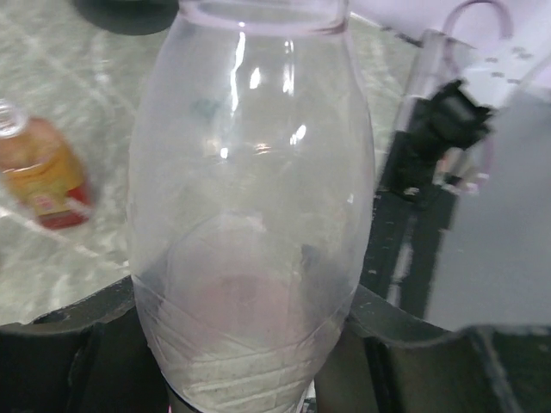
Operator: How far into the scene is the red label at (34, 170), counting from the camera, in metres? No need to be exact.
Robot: Looks like 0.33 metres.
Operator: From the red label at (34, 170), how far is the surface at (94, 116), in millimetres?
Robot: Roughly 205 millimetres in a straight line.
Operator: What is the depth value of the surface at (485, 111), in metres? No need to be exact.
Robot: The camera is 0.47 metres from the surface at (485, 111).
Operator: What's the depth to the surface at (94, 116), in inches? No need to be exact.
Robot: 20 inches, roughly.
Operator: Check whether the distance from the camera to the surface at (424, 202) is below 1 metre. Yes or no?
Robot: yes
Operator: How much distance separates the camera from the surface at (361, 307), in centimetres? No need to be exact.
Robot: That's 9 centimetres.
